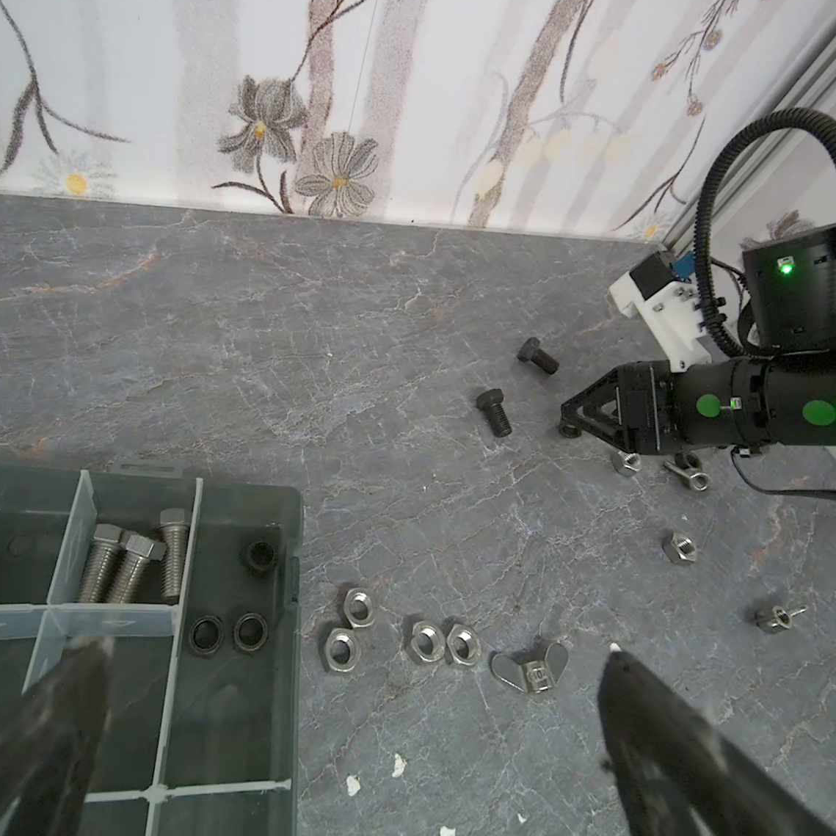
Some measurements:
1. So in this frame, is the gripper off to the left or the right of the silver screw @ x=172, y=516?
Right
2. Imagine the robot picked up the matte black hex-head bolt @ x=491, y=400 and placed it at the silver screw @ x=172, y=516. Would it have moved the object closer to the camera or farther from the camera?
Closer
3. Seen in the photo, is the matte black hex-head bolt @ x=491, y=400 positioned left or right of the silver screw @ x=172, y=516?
Right
